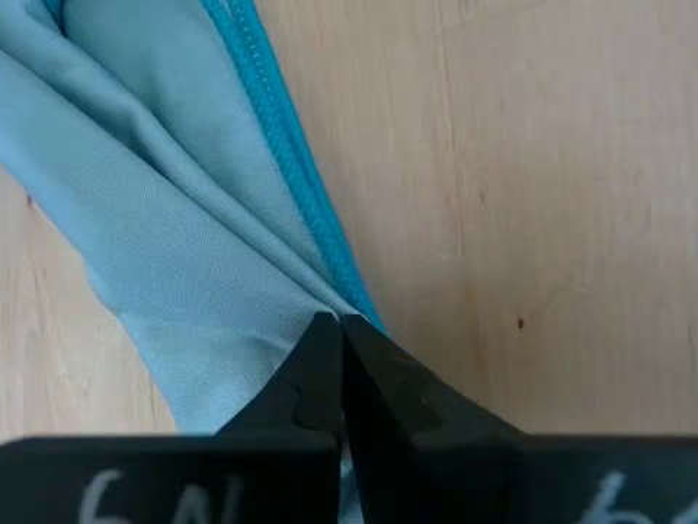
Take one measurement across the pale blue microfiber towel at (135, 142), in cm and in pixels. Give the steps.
Real size ≈ 7.6 cm
Edges: (48, 213), (265, 38)
Apparent size = √((265 − 48)² + (213 − 38)²) = 279 px
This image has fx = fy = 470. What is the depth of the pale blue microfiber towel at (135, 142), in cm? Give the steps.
Depth = focal length × real size ÷ apparent size = 470 × 7.6 ÷ 279 = 12.8 cm
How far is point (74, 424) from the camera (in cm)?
16.1
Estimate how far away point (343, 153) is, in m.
0.112
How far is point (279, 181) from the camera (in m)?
0.119
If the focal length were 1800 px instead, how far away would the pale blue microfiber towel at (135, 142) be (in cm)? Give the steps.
Depth = focal length × real size ÷ apparent size = 1800 × 7.6 ÷ 279 = 49.0 cm
